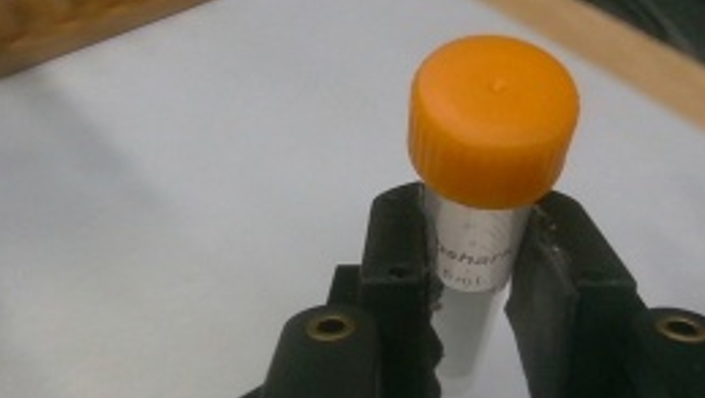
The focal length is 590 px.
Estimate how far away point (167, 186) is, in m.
0.306
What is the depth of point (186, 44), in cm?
38.2
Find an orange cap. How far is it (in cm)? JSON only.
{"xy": [496, 94], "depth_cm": 6.7}
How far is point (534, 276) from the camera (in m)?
0.087
